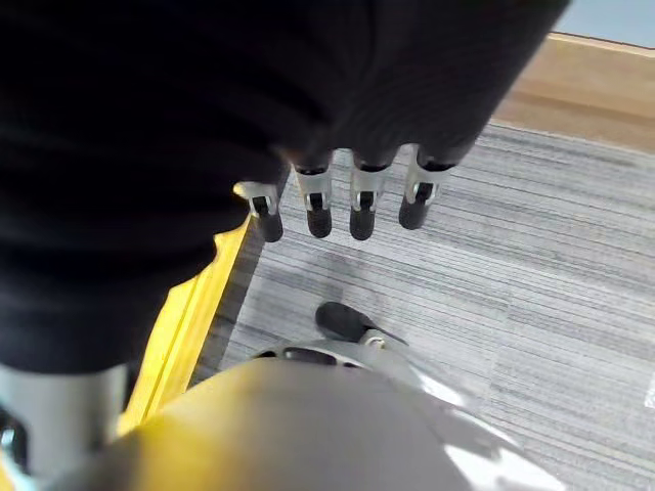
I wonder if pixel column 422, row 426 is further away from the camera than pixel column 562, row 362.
No.
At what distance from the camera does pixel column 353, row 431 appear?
11.0 cm.
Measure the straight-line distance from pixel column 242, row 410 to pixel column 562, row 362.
64.1 cm.
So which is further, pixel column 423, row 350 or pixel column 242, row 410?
Pixel column 423, row 350.
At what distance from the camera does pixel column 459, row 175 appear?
61.3 cm.
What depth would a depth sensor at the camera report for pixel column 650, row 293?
53.8 cm.
